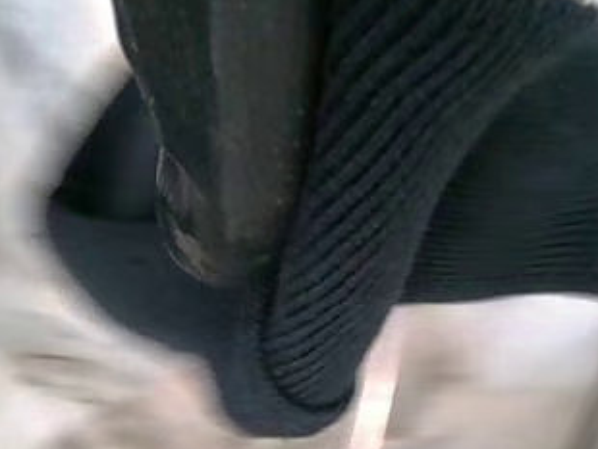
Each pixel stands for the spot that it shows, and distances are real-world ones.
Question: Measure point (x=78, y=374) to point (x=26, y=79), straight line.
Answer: 43.0 cm

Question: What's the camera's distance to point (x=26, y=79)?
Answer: 87.1 cm

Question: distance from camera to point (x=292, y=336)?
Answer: 8.1 cm

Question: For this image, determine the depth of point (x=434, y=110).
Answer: 6.2 cm

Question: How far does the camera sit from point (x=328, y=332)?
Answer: 8.0 cm

